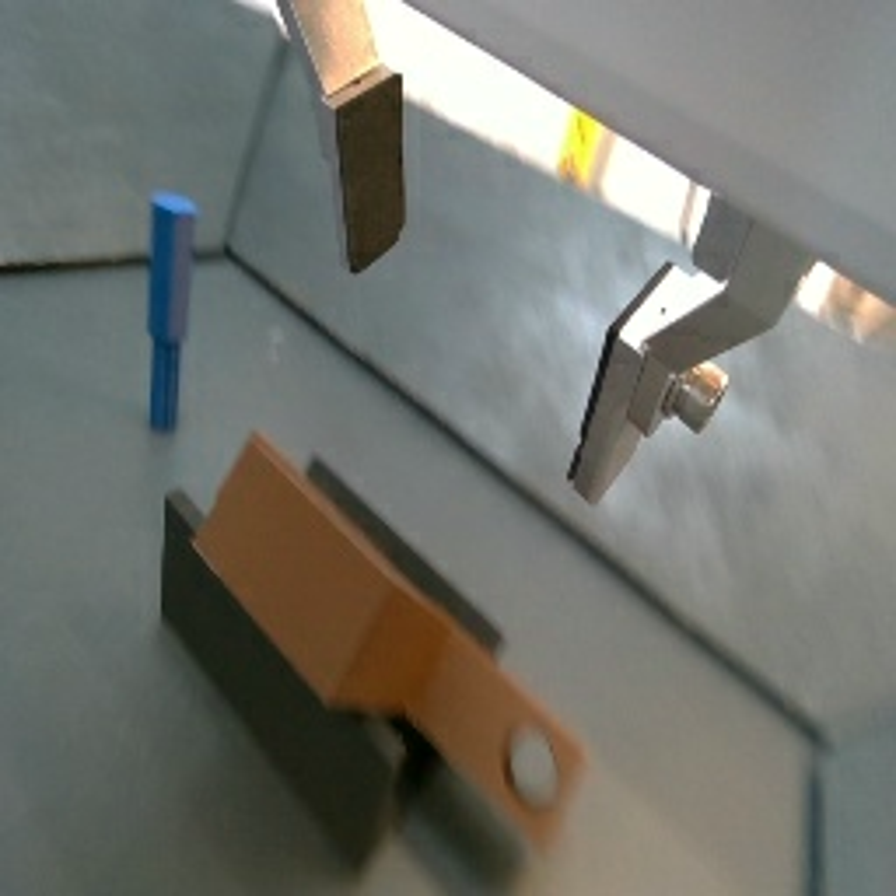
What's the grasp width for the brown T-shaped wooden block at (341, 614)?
For the brown T-shaped wooden block at (341, 614), the width is 43 millimeters.
